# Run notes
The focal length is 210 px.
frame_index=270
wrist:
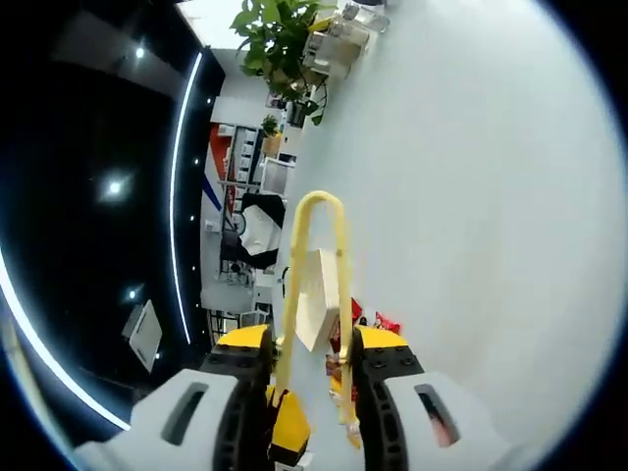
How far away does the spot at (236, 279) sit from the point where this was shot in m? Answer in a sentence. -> Seen from the camera, the spot at (236, 279) lies at a depth of 5.50 meters.
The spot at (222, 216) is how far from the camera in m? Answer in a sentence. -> The distance between the lens and the spot at (222, 216) is 5.02 meters.
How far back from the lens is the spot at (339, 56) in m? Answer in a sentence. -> The photo places the spot at (339, 56) at a depth of 0.37 meters.
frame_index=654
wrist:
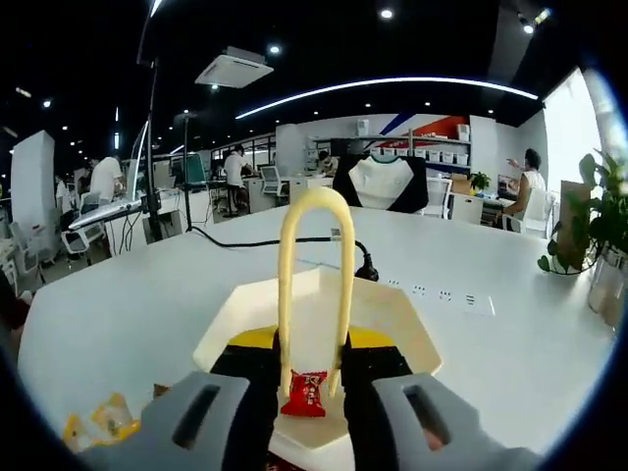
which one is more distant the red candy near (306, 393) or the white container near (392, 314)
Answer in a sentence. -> Of the red candy near (306, 393) and the white container near (392, 314), the more distant from the viewpoint is the white container.
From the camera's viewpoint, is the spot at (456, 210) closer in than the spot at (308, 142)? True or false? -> True
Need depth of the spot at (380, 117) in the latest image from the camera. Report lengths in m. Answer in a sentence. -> Seen from the camera, the spot at (380, 117) in the latest image lies at a depth of 4.45 meters.
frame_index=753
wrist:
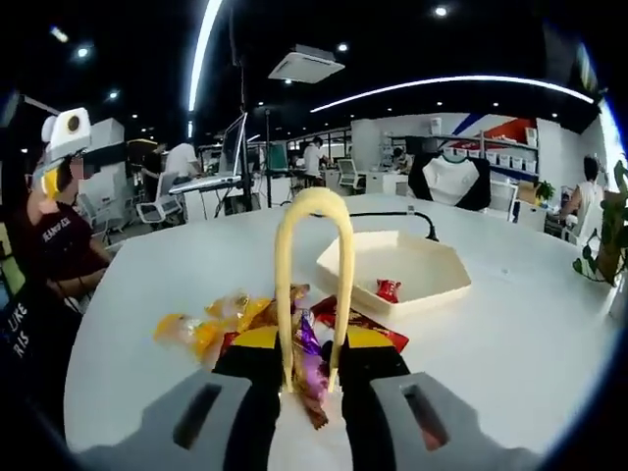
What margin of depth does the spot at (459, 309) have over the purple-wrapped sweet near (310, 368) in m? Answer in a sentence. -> The camera's distance to the spot at (459, 309) is greater than its distance to the purple-wrapped sweet near (310, 368) by 0.08 meters.
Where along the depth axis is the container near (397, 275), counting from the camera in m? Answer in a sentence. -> The container near (397, 275) appears at a camera distance of 0.26 meters.
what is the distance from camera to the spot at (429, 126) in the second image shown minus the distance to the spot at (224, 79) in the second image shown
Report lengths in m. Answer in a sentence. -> From the camera, the spot at (429, 126) in the second image shown is more distant than the spot at (224, 79) in the second image shown by 1.41 meters.
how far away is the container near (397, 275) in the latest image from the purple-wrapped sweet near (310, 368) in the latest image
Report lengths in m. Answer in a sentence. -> As the crow flies, the purple-wrapped sweet near (310, 368) in the latest image to the container near (397, 275) in the latest image is 0.20 meters.
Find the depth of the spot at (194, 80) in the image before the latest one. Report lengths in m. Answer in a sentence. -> The distance between the lens and the spot at (194, 80) in the image before the latest one is 2.35 meters.
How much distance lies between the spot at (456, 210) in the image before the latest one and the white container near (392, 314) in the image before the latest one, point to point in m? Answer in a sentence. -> The spot at (456, 210) in the image before the latest one and the white container near (392, 314) in the image before the latest one sit about 2.45 meters from each other.
